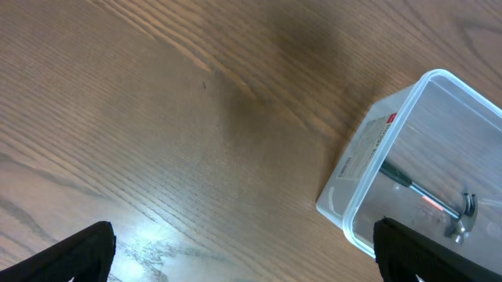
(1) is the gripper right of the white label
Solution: No.
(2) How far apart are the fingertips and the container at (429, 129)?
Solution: 351 mm away.
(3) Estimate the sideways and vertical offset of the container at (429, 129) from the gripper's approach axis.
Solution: Move the gripper 241 mm to the right and 65 mm down.
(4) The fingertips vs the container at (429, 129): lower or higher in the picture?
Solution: In the picture, the fingertips appear lower than the container at (429, 129).
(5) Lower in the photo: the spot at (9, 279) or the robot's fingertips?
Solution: The spot at (9, 279) is lower in the photo.
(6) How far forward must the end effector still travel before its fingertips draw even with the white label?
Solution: Close to 157 mm.
